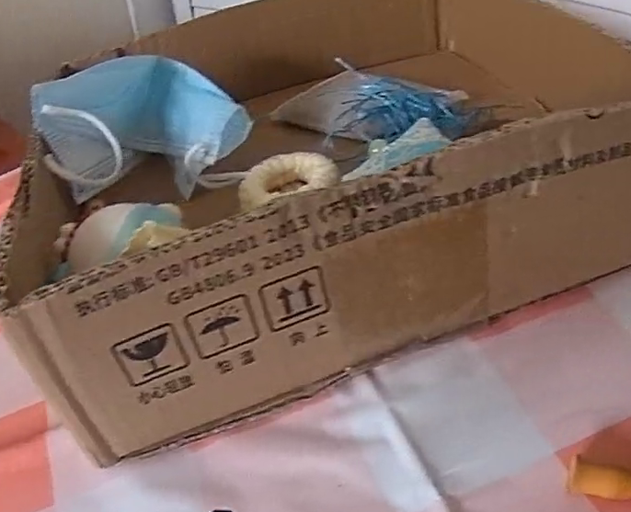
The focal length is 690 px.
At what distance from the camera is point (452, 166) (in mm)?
206

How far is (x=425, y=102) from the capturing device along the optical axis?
341 mm

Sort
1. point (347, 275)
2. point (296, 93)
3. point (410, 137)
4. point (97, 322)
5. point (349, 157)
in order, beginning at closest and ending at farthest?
point (97, 322) → point (347, 275) → point (410, 137) → point (349, 157) → point (296, 93)

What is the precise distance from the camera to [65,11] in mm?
923

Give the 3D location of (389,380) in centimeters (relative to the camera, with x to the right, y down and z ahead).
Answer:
(2.6, 4.5, 24.3)

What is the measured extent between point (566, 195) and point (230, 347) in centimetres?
12.4

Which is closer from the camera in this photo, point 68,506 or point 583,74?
point 68,506

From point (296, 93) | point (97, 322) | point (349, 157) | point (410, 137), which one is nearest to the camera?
point (97, 322)

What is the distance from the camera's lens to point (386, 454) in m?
0.219

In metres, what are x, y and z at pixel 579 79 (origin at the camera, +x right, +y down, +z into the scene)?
(0.122, -0.088, 0.306)

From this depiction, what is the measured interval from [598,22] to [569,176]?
36.3 cm

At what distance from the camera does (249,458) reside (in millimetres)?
228

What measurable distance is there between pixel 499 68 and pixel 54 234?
261 millimetres

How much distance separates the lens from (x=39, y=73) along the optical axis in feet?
3.083

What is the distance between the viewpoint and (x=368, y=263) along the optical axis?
217 millimetres

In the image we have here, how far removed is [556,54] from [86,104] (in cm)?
23.0

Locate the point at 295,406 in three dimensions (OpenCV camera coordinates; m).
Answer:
(-0.008, 0.053, 0.242)

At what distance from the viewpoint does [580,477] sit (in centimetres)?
18.9

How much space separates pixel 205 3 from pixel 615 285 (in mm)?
841

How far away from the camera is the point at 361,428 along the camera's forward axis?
0.229 m

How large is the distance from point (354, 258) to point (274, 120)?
202 millimetres

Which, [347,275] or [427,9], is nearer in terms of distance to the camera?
[347,275]

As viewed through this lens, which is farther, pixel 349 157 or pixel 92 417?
pixel 349 157
